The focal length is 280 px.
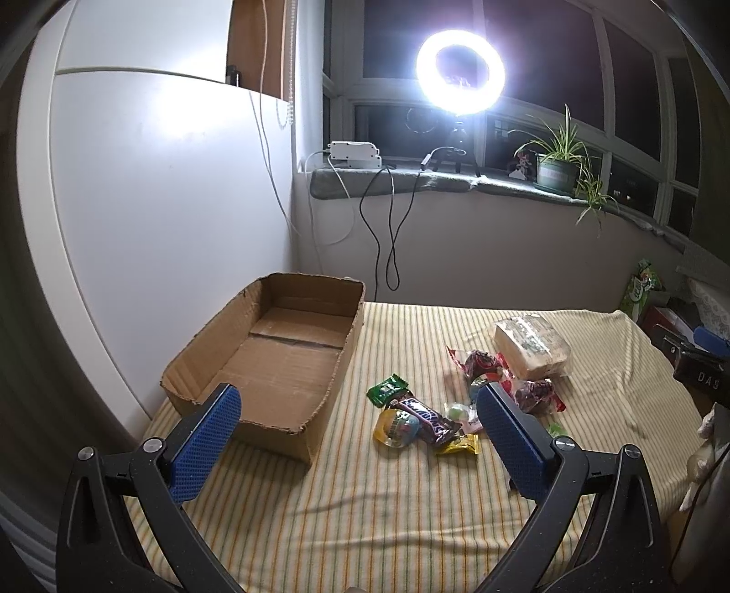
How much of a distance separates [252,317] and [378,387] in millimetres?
216

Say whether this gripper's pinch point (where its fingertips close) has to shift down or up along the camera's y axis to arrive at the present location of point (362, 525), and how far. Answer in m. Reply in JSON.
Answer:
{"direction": "down", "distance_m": 0.145}

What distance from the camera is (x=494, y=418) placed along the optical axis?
0.282ft

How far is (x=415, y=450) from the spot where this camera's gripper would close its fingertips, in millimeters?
161

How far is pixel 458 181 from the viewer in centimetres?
63.3

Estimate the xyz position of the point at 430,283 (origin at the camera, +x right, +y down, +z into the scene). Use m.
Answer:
(0.197, -0.053, 0.772)

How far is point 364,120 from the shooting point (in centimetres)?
123.5

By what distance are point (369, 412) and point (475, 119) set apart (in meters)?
1.450

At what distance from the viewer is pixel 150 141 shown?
21.0cm

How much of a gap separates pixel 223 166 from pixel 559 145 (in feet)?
2.938

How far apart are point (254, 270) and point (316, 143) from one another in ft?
1.759

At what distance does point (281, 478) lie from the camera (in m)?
0.210

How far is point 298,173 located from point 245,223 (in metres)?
0.278

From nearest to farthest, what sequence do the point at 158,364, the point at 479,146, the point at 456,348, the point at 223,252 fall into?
1. the point at 158,364
2. the point at 456,348
3. the point at 223,252
4. the point at 479,146

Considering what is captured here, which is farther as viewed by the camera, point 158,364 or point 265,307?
point 265,307

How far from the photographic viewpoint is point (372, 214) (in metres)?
0.703

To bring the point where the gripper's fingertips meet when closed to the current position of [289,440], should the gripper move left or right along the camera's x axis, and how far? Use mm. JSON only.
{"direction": "left", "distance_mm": 56}

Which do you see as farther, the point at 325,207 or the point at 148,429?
the point at 325,207

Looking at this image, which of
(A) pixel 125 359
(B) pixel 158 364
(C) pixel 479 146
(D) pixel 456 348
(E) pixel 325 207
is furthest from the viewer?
(C) pixel 479 146

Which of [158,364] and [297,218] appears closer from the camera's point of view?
[158,364]

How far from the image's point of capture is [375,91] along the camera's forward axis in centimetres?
109.3

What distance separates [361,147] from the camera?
2.236 feet

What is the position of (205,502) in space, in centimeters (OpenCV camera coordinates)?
(-13.7, 17.8, 17.4)

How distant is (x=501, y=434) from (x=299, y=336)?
13.04 inches

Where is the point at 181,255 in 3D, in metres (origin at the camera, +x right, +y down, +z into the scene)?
(-0.236, -0.062, 0.315)

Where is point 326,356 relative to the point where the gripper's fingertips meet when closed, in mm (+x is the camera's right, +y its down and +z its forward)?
(-43, 33, 221)

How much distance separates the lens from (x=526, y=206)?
63.2 cm
